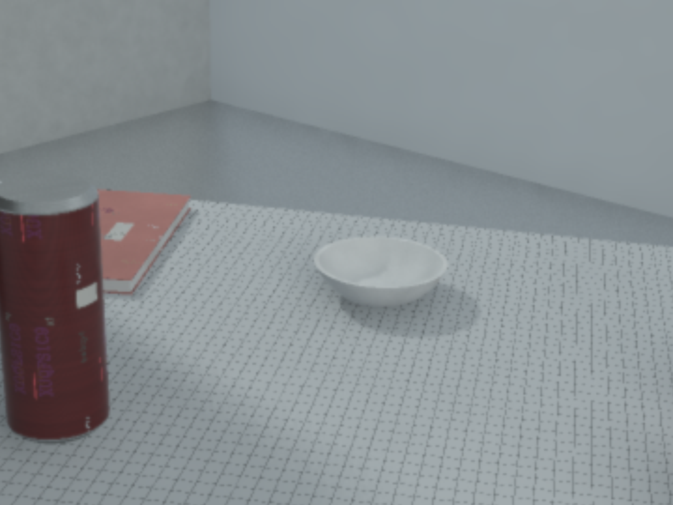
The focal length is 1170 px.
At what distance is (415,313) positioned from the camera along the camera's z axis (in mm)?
784

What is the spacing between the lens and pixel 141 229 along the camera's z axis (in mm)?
883

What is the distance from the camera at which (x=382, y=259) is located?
0.84m

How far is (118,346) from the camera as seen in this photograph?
72.9cm

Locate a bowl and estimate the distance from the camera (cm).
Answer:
(380, 270), 83.4 cm

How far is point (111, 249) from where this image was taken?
33.23 inches

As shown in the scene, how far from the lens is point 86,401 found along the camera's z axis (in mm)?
619

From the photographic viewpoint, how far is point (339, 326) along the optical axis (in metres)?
0.76

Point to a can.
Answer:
[49,305]

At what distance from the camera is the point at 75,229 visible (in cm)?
58.3
